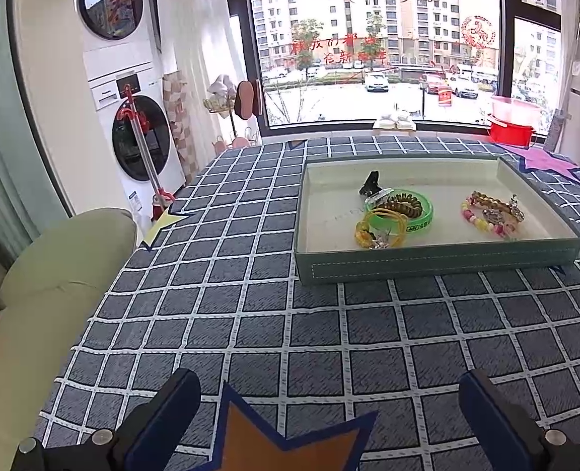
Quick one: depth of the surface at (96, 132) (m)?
0.924 meters
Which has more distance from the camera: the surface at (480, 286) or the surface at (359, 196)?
the surface at (359, 196)
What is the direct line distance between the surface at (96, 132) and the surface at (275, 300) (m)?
1.062 meters
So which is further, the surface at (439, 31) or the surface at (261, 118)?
the surface at (261, 118)
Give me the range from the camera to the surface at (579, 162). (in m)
1.345 meters
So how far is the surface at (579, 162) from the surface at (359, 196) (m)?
2.097 meters
